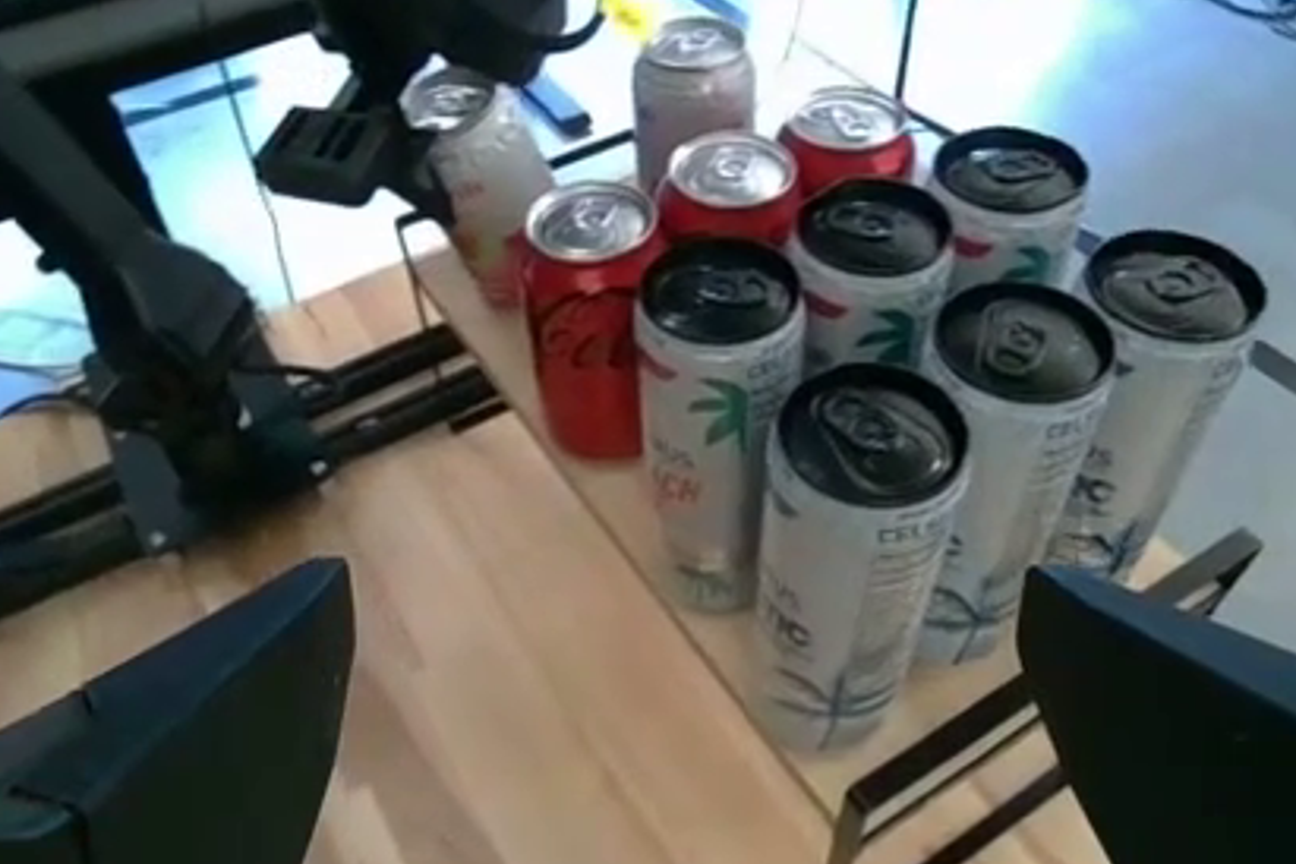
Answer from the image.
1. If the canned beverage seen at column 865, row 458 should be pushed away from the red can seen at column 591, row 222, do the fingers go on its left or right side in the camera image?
Left.
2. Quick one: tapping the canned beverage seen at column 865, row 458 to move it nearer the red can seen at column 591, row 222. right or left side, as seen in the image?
Right.
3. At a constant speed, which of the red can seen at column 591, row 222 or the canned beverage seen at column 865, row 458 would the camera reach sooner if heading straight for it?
The canned beverage.
